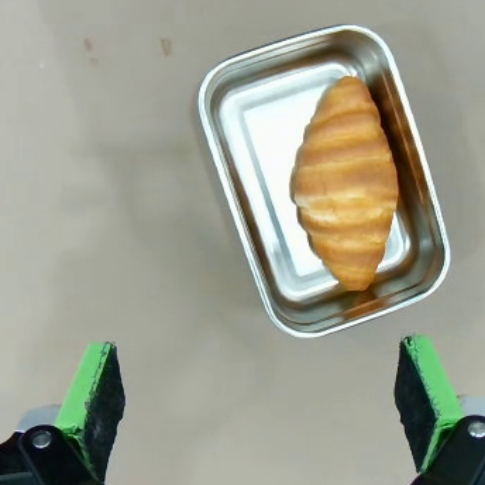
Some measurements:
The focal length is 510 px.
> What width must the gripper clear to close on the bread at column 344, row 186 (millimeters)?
roughly 68 mm
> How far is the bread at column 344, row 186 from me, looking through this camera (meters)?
Its depth is about 0.321 m.
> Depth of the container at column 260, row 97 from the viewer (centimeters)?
The container at column 260, row 97 sits about 35.6 cm away.
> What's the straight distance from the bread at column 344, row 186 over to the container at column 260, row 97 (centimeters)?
It comes to 9.0 cm.
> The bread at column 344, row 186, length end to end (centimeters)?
About 12.5 cm.
